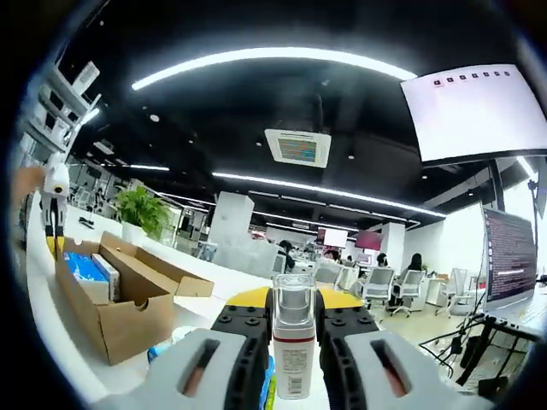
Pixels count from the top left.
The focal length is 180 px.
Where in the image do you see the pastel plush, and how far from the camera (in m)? Not visible.
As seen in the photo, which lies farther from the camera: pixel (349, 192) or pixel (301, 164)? Pixel (349, 192).
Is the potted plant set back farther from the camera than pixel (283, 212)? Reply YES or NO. NO.
